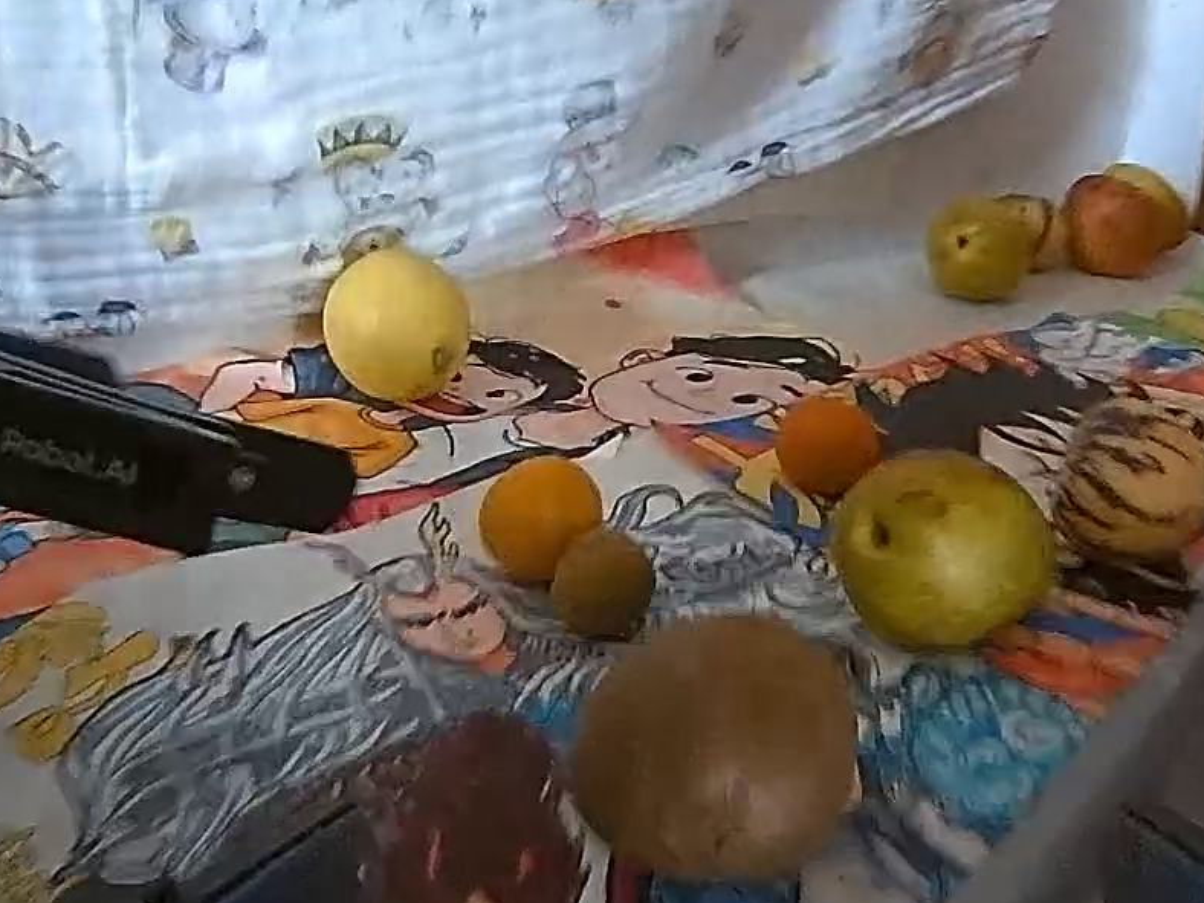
- Would the left arm have the shorter reach to the cartoon-printed paper sheets at pixel <236, 705>, if arms stood at the photo's left and right edges?
- yes
- If one sentence says the cartoon-printed paper sheets at pixel <236, 705> is not left of centre and another says the cartoon-printed paper sheets at pixel <236, 705> is not right of centre, which sentence is wrong, the first or the second?
- the first
